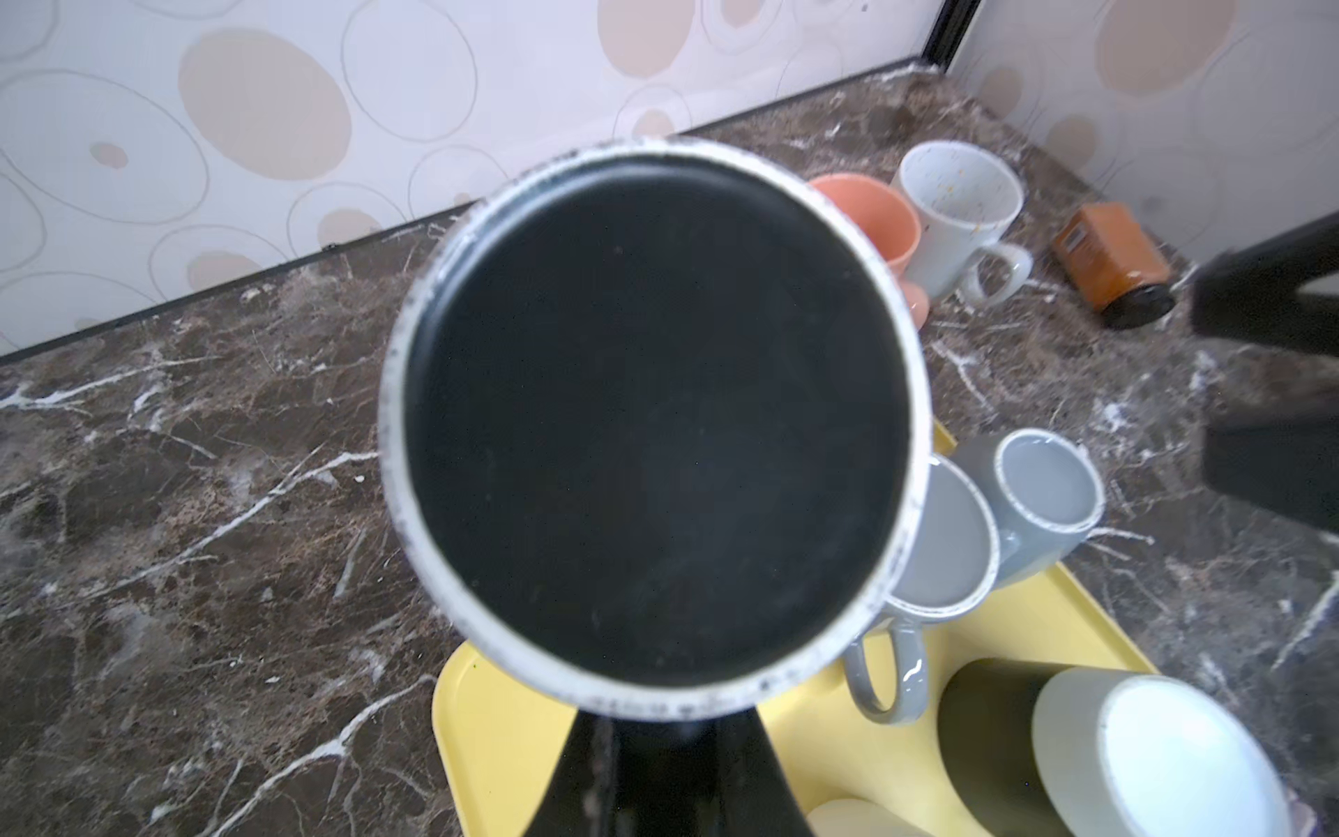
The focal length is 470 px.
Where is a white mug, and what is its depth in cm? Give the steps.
Position in the image: (959, 184)
Edge pixels: (956, 142), (972, 307)
Span in the image = √((972 - 956)² + (307 - 142)²) = 166 px
Actual span ≈ 12.3 cm
Distance from the camera = focal length × actual span / span in the image = 470 × 12.3 / 166 = 34.8 cm
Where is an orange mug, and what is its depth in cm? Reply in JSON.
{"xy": [886, 216], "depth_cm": 35.4}
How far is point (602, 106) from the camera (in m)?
0.496
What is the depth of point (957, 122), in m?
0.541
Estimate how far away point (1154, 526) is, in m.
0.333
